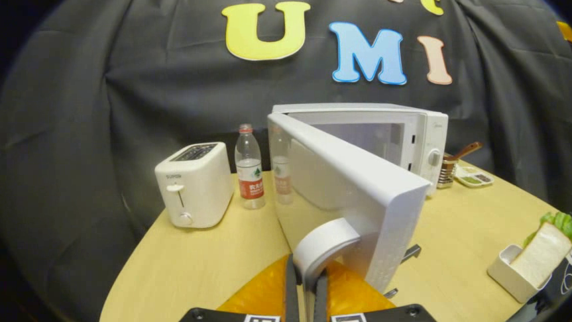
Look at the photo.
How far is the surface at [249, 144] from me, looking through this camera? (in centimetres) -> Close to 52.7 centimetres.
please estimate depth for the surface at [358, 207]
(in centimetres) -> Roughly 11.1 centimetres from the viewpoint.
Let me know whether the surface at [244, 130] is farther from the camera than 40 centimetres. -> yes
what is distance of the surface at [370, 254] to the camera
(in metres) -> That's 0.105 metres.
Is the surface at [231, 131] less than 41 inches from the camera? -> yes
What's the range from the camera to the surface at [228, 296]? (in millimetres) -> Roughly 269 millimetres from the viewpoint.
